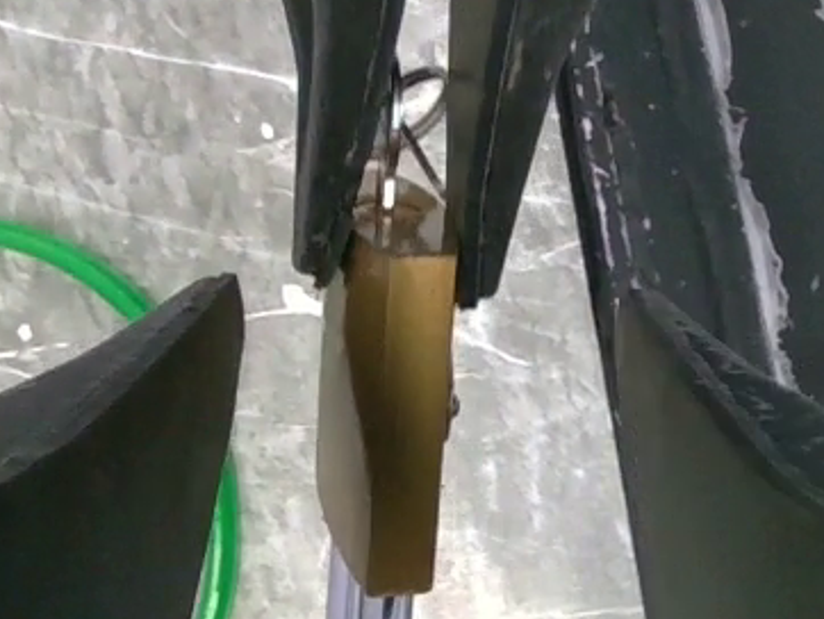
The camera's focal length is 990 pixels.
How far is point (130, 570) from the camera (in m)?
0.096
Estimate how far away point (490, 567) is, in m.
0.408
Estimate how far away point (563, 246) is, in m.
0.436
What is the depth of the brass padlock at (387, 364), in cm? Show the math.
True size: about 5.2 cm
Edges: (375, 595), (397, 184)
Size in pixels = sqrt((397 - 375)^2 + (595 - 184)^2) = 412 px
Depth = focal length * true size / size in pixels = 990 * 5.2 / 412 = 12.5 cm
